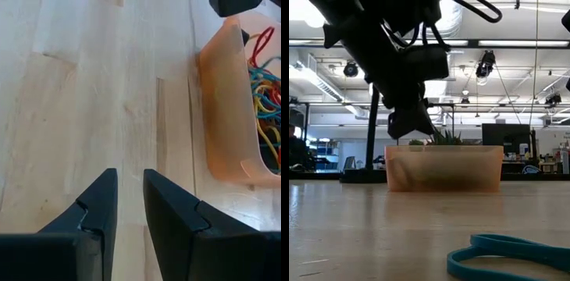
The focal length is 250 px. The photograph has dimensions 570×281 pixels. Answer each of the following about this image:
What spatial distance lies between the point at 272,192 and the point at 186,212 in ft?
0.95

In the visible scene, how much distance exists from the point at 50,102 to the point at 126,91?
79 millimetres

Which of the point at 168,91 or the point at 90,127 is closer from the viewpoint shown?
the point at 90,127

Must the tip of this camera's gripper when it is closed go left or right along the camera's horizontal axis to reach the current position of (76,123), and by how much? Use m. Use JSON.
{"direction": "left", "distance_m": 0.054}

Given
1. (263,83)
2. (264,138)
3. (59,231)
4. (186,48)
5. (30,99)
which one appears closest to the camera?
(59,231)

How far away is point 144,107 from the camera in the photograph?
26.2 cm

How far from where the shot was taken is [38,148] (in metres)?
0.20

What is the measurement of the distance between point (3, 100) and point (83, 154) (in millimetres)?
78

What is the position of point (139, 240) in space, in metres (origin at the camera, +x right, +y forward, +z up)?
(-0.002, 0.218, -0.085)

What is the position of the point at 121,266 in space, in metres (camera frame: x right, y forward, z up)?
(-0.016, 0.204, -0.101)

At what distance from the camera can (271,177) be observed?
0.734ft

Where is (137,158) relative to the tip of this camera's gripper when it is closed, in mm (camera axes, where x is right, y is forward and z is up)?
(-1, 131, 1)

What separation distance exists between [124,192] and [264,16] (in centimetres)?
24.8

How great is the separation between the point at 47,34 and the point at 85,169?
0.13 metres

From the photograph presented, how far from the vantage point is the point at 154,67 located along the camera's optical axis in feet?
0.94

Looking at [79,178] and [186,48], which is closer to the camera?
[79,178]

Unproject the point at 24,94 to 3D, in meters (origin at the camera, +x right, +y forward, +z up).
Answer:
(-0.098, 0.204, 0.039)

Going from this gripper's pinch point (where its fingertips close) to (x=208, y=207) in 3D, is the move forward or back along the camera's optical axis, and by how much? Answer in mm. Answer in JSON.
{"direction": "back", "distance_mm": 34}

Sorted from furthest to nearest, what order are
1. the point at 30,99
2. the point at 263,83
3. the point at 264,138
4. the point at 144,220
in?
1. the point at 263,83
2. the point at 264,138
3. the point at 144,220
4. the point at 30,99

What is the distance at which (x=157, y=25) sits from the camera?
308 millimetres

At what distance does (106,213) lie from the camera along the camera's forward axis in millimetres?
66

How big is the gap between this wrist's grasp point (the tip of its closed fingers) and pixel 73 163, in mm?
112

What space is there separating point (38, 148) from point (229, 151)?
177 mm

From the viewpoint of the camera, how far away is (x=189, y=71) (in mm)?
311

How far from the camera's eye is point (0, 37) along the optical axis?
0.21 m

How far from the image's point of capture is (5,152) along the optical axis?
0.602 feet

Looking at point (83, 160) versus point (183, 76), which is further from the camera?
point (183, 76)
